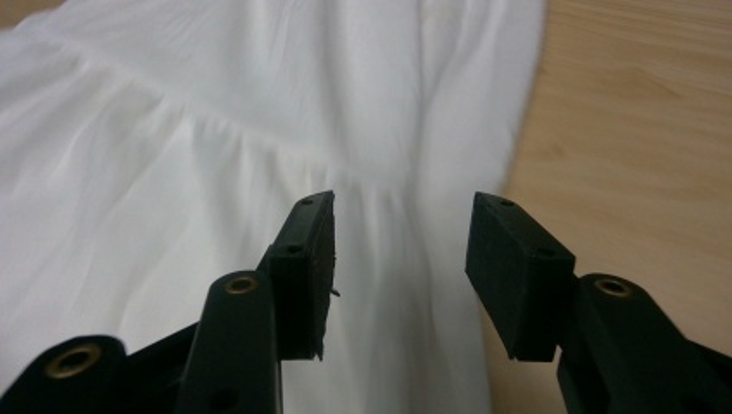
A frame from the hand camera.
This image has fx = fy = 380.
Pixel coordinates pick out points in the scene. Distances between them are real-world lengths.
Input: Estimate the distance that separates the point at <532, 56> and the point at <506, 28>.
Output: ~3.2 cm
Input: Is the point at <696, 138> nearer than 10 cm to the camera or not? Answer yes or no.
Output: no
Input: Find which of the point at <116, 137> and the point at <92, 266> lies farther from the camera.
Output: the point at <116, 137>
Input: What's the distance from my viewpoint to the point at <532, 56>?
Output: ~23.3 cm
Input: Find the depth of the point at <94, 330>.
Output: ~16.4 cm
